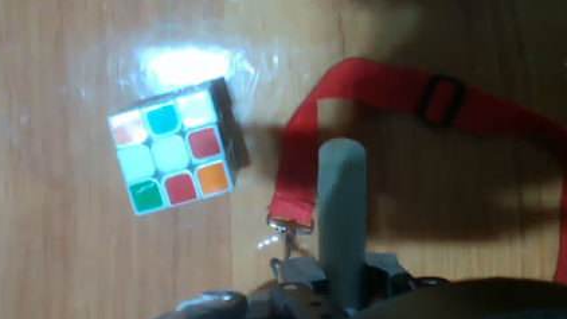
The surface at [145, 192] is 2.2 inches above the work surface.
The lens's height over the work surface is 14.2 inches.
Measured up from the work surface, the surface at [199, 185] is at 2.2 inches.
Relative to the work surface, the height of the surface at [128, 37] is 0.0 inches.
